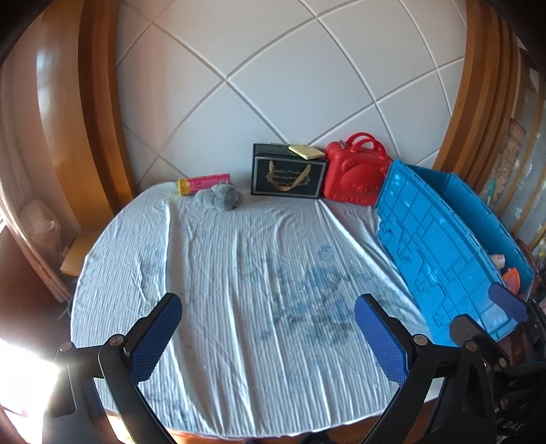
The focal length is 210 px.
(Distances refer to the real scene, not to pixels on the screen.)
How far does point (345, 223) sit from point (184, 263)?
0.576 meters

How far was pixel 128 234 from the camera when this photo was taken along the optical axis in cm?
61.8

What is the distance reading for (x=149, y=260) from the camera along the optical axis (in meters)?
0.557

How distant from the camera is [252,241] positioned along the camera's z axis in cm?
65.6

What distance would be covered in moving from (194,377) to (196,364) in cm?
3.1

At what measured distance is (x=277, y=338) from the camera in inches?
17.56

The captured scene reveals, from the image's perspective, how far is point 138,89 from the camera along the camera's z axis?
0.560 meters

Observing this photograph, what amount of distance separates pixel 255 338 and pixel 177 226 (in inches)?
17.62

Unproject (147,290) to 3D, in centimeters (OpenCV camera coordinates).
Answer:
(-33.1, 15.3, 48.9)

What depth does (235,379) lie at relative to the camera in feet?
1.207

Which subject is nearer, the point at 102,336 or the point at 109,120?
the point at 102,336

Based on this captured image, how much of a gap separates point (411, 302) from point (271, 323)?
44.0cm

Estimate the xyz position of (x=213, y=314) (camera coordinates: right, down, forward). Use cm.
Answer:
(-13.7, 19.6, 47.3)

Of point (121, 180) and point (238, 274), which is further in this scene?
point (121, 180)

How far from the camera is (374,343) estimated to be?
8.3 centimetres

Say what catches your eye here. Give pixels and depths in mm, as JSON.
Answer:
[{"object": "grey plush toy", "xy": [220, 197], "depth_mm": 715}, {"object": "pink tube", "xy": [205, 183], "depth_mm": 774}, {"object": "black gift box", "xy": [288, 176], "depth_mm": 773}, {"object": "red bear case", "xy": [357, 179], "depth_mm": 737}, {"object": "blue plastic crate", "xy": [440, 249], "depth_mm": 395}, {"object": "wrinkled pale blue cloth", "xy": [253, 273], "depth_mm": 571}]

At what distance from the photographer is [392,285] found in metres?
0.568

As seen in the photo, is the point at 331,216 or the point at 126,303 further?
the point at 331,216
